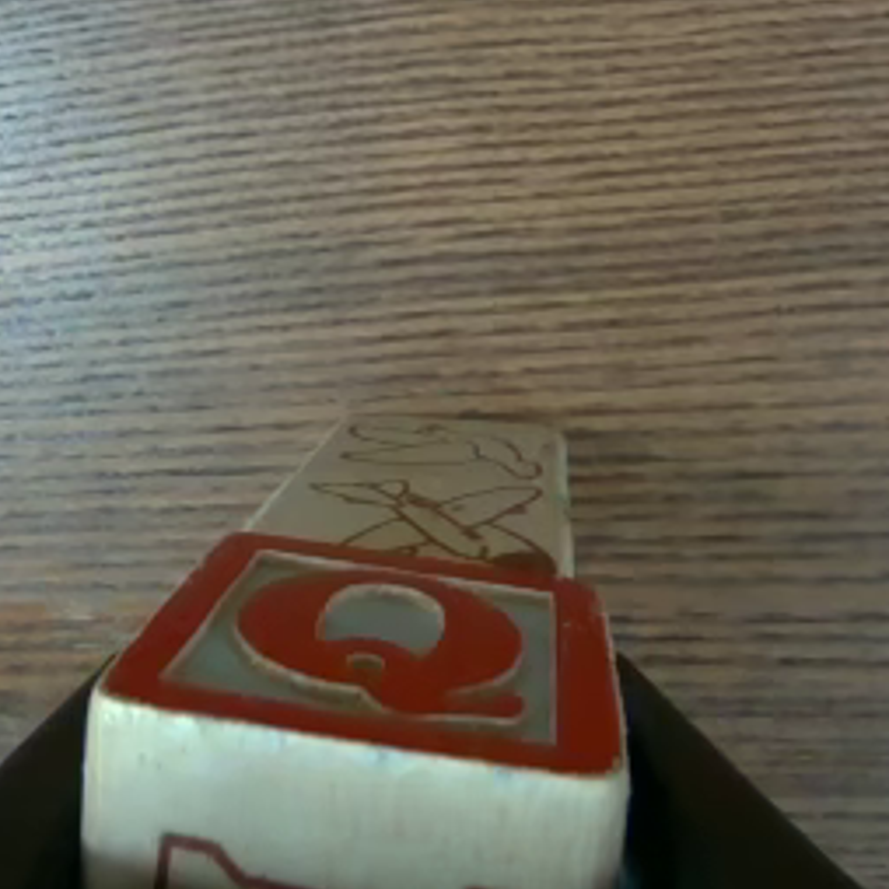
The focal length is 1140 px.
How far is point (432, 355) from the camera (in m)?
0.150
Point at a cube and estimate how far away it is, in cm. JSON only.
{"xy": [355, 712], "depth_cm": 6.5}
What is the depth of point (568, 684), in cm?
7.1
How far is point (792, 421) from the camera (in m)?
0.143
